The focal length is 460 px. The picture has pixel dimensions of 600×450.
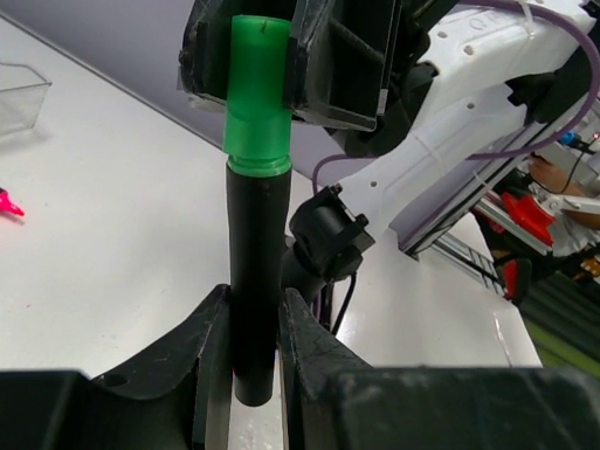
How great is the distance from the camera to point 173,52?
695mm

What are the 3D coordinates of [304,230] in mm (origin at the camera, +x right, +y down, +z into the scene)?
(4, 7, 494)

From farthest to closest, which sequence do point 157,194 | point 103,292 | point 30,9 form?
point 30,9 > point 157,194 > point 103,292

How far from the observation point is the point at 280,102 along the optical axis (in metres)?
0.099

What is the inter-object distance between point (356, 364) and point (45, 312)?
373mm

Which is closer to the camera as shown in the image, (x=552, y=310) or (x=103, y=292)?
(x=103, y=292)

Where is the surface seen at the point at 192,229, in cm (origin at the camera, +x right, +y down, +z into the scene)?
(-13.3, 0.6, 55.7)

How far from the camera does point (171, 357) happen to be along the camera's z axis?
0.276 feet

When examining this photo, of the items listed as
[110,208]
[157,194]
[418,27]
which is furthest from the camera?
[157,194]

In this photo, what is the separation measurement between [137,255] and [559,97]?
437mm

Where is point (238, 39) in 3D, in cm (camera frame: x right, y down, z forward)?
(-1.3, -3.8, 9.5)

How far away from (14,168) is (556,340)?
3.899 metres

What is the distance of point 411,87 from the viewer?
0.966 ft

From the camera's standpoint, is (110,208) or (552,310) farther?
(552,310)

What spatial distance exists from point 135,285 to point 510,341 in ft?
2.356

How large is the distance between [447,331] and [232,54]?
740 mm

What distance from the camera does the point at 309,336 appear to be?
97 millimetres

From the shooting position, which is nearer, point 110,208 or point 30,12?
point 110,208

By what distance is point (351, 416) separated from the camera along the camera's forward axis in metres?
0.031

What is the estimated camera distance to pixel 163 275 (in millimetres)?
479

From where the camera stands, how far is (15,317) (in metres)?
0.354

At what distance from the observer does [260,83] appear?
9.6cm

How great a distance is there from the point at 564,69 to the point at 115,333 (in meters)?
0.456
